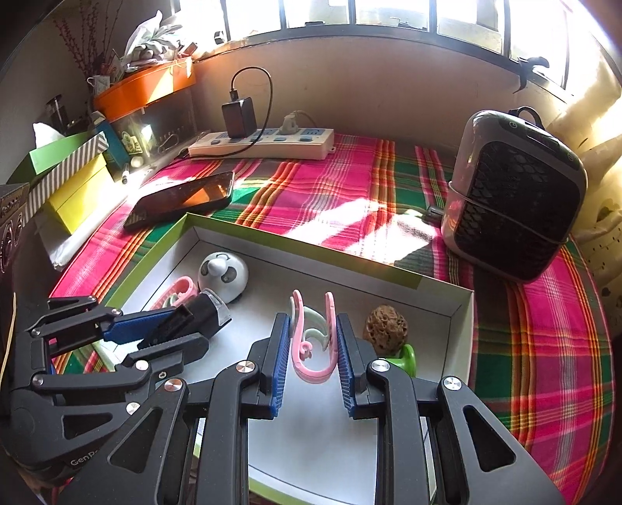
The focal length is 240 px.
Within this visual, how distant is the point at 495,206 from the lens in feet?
0.430

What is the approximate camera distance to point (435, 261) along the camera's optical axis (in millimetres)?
187

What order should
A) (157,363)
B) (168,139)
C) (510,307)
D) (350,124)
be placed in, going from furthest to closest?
1. (168,139)
2. (350,124)
3. (510,307)
4. (157,363)

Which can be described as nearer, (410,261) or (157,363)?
(157,363)

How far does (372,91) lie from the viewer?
1.108ft

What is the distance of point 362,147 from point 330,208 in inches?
7.10

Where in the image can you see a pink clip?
[311, 342]

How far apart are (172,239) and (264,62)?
0.415m

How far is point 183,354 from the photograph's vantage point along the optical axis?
115 mm

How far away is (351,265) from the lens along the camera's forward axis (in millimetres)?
156

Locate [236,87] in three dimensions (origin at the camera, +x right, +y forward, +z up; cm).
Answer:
(-16.0, 40.8, 38.1)

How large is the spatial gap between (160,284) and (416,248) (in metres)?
0.233

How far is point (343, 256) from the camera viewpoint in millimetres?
153

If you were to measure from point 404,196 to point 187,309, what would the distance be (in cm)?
24.4

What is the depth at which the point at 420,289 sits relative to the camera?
0.143 meters

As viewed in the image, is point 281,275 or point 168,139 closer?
point 281,275

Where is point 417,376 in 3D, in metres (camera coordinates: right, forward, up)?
(0.068, 0.127, -0.073)

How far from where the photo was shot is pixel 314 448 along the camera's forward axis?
10.6 centimetres
